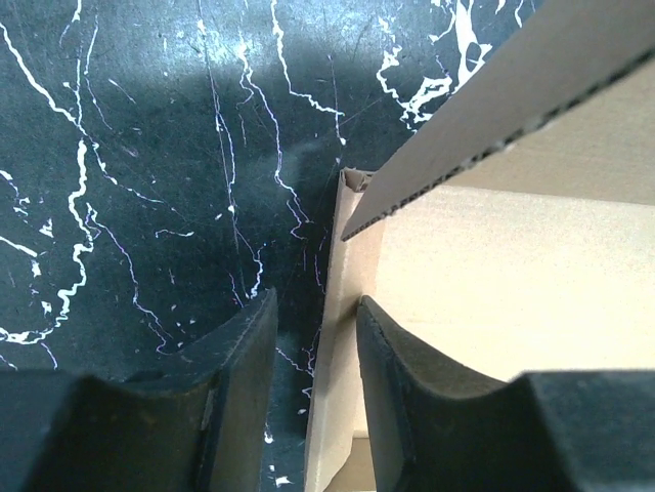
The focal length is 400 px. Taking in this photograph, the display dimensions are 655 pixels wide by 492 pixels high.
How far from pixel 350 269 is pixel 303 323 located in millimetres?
42

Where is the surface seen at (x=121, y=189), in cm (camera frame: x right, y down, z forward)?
(-6.7, -2.0, 13.5)

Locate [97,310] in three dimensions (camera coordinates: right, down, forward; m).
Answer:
(-0.082, 0.023, 0.147)

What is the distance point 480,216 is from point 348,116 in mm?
67

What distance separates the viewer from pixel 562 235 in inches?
6.64

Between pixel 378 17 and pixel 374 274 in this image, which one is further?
pixel 374 274

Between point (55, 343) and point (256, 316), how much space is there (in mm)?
89

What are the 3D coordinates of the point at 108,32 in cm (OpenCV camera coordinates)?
(-6.3, -6.5, 11.9)

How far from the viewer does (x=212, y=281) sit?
15.4 centimetres

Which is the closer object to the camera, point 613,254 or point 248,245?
point 248,245

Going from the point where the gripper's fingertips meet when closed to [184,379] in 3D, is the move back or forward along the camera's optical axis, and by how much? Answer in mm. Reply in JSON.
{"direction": "back", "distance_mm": 80}

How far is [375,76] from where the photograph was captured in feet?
0.466

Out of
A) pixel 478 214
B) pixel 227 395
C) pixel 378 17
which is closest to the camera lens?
pixel 227 395

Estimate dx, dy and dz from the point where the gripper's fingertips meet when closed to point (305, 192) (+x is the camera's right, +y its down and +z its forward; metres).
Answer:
(-0.004, -0.040, 0.001)

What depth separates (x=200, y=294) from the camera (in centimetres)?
15.5

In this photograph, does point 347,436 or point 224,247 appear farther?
point 347,436

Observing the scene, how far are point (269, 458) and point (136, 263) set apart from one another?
11.5 cm

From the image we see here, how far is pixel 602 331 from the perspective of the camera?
18.8 cm

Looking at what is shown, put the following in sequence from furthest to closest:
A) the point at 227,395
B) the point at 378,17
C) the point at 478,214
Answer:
the point at 478,214
the point at 378,17
the point at 227,395

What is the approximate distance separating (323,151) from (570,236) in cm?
11.2

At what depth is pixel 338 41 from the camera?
13.5 centimetres

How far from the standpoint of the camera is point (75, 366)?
153 mm

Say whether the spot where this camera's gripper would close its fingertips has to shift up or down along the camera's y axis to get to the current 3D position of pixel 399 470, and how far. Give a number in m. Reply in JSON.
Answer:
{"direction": "down", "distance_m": 0.020}

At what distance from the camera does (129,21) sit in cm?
11.9

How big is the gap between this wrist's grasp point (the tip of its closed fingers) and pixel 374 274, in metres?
0.028

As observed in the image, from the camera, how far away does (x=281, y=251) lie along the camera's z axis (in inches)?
6.17

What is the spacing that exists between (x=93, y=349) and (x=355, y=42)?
0.485ft
